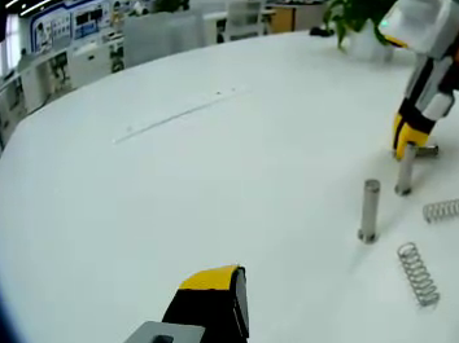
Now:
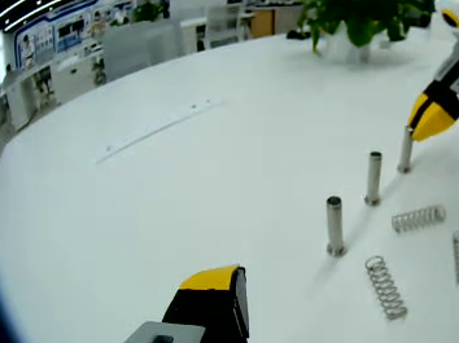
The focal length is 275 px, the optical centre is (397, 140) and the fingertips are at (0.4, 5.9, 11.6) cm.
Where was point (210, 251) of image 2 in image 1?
[228, 246]
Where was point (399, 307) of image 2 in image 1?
[431, 293]
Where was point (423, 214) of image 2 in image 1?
[453, 205]
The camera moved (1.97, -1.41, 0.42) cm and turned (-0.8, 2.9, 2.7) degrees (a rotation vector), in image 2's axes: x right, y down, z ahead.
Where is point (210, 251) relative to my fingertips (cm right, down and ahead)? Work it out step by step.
Same point in image 1: (228, 246)
Lens distortion: too large to triangulate
Depth by eye ≈ 19.1 cm
Right of the camera ≈ -16.8 cm
Down from the camera ≈ 10.0 cm
From the fingertips = (right, down, depth) - fingertips = (-16.8, 10.0, 19.1) - (0.4, 5.9, 11.6) = (-17.2, 4.1, 7.5) cm
Between the fingers? no
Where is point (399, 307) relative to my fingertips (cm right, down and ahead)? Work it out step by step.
Same point in image 1: (431, 293)
Lens distortion: too large to triangulate
Depth by eye ≈ 18.1 cm
Right of the camera ≈ 0.1 cm
Down from the camera ≈ 12.6 cm
From the fingertips = (right, down, depth) - fingertips = (0.1, 12.6, 18.1) - (0.4, 5.9, 11.6) = (-0.3, 6.7, 6.5) cm
Between the fingers? no
